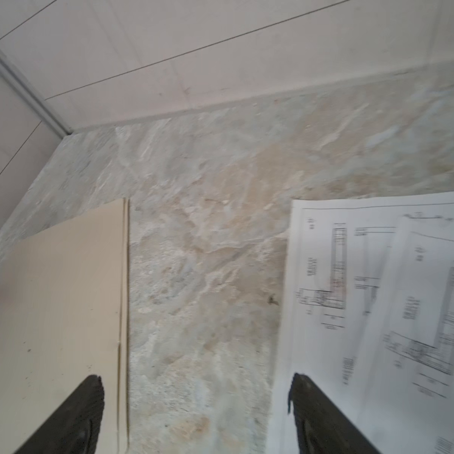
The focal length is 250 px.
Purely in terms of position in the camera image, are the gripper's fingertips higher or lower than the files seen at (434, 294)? Lower.
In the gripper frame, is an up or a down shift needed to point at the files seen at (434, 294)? Down.
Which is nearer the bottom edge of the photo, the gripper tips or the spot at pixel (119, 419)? The spot at pixel (119, 419).
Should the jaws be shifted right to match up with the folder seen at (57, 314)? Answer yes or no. No.
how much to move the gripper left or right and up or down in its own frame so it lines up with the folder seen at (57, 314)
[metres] 0.189 m to the left, 0.157 m down.
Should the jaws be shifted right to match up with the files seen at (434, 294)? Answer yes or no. Yes.
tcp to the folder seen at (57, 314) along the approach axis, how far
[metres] Approximately 0.205 m.
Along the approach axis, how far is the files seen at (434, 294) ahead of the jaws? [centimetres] Approximately 8.4 cm.
